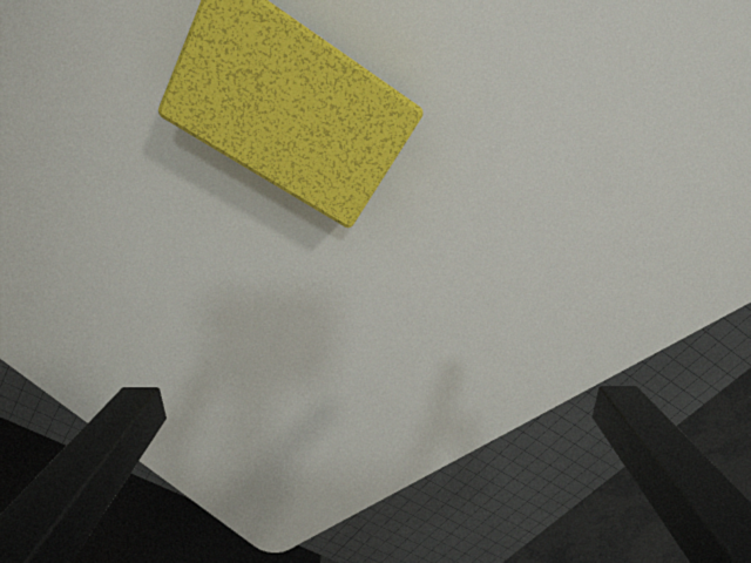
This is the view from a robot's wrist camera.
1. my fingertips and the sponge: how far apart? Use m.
0.115 m
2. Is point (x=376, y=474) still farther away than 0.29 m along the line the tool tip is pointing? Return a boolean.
false
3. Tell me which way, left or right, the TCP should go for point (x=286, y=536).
left
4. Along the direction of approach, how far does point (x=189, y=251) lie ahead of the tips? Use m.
0.122 m
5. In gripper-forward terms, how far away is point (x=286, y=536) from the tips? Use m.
0.131 m
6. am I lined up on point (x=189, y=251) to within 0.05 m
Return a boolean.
false
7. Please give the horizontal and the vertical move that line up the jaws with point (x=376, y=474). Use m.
0.001 m left; 0.157 m down
